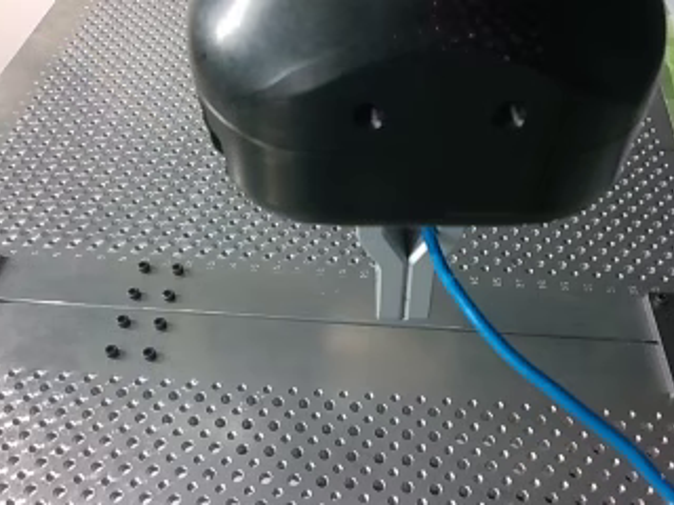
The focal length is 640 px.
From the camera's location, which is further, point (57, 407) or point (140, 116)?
point (140, 116)

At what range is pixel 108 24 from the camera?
86.6 cm

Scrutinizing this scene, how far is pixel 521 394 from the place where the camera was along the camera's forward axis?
1.617 ft

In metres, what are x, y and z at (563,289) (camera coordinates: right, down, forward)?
(0.201, 0.033, 0.563)

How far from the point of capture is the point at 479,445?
0.464 metres

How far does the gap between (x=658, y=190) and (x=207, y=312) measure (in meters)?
0.465

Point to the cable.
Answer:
[536, 379]

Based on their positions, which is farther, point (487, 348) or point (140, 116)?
point (140, 116)

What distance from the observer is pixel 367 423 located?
1.564ft

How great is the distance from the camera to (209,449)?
1.530ft

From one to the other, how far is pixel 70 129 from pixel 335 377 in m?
0.429

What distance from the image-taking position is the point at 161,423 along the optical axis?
478 mm

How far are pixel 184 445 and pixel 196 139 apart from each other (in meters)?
0.357

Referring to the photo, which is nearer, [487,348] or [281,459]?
[281,459]

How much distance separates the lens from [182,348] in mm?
524

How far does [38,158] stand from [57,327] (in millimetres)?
230

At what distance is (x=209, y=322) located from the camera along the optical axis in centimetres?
54.0

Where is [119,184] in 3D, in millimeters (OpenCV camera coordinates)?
(-220, -69, 657)
